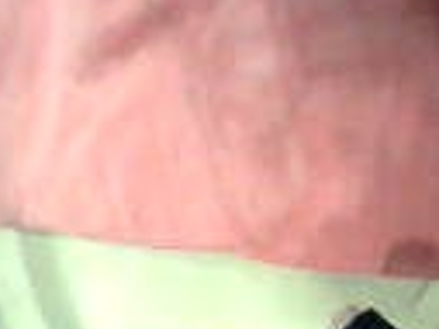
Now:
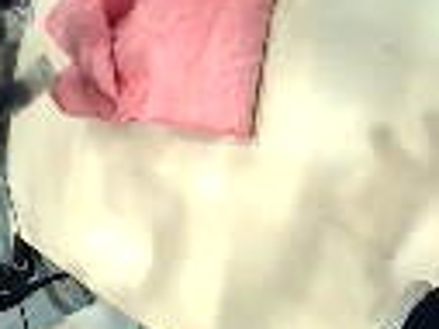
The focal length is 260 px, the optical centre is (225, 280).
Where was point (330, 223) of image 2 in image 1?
[69, 301]
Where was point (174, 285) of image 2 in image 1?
out of view
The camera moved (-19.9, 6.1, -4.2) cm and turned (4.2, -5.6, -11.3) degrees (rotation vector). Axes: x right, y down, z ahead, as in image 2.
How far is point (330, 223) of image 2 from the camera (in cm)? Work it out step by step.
Match in image 1: (69, 301)
Lens distortion: too large to triangulate
Depth ≈ 22.9 cm
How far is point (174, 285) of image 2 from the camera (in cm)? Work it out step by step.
Match in image 1: out of view, so can't triangulate
Depth ≈ 35.0 cm
